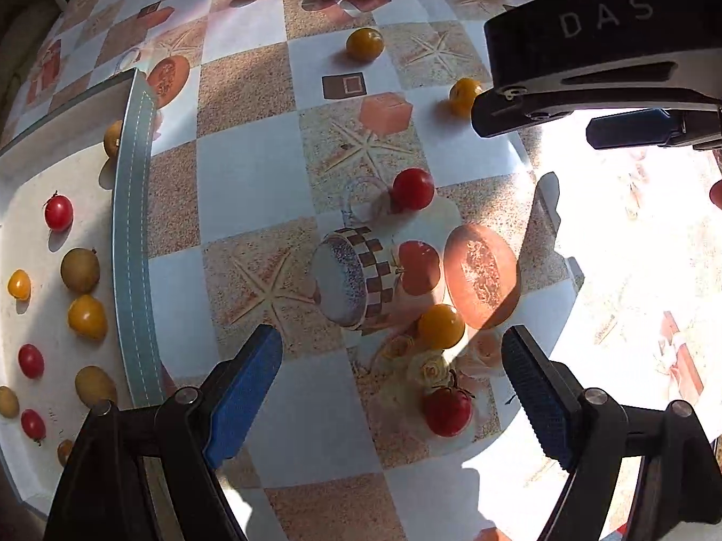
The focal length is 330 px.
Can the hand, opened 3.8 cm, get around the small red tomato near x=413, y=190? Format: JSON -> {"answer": true}
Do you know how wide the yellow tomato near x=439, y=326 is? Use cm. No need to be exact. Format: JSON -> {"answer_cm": 2}
